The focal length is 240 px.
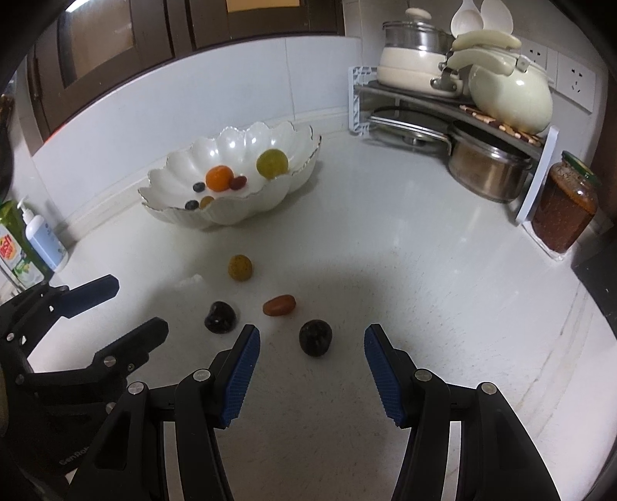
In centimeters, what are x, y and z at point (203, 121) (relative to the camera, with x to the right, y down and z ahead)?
(-21.4, -28.2, 37.0)

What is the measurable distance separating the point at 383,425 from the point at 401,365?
0.101m

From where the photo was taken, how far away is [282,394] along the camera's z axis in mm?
164

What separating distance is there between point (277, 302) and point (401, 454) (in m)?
0.164

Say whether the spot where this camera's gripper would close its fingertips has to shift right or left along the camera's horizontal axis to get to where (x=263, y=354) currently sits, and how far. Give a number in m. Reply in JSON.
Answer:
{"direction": "left", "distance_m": 0.042}

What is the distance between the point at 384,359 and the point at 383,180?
1.064ft

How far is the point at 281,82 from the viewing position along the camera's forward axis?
14.89 inches

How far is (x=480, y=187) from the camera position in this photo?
304 mm

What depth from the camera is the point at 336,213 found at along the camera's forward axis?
0.980 feet

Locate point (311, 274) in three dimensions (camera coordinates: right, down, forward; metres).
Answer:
(-0.001, 0.010, 0.238)

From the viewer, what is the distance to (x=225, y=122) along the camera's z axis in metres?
0.395

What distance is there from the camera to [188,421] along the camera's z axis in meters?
0.051

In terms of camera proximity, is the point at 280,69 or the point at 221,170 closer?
the point at 221,170

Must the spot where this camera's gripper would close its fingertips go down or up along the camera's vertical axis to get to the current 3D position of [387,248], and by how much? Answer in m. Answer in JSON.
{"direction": "up", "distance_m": 0.055}

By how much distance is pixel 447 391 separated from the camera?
0.063m

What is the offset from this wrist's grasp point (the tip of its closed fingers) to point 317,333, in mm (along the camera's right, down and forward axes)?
(3, 15, 45)

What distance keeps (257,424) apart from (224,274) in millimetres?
159

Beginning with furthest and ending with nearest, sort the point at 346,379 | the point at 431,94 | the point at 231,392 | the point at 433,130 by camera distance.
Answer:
1. the point at 433,130
2. the point at 431,94
3. the point at 346,379
4. the point at 231,392

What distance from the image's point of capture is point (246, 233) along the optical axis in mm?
286

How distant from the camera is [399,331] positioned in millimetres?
191

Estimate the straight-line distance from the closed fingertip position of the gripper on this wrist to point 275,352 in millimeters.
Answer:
75

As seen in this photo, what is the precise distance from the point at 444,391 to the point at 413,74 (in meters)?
0.439

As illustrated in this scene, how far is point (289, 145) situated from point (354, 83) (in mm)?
210

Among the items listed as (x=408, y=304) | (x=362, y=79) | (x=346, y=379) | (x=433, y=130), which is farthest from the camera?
(x=362, y=79)

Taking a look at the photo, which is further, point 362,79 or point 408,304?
point 362,79

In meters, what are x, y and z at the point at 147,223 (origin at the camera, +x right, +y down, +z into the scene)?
(-0.283, -0.072, 0.334)

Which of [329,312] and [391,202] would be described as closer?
[329,312]
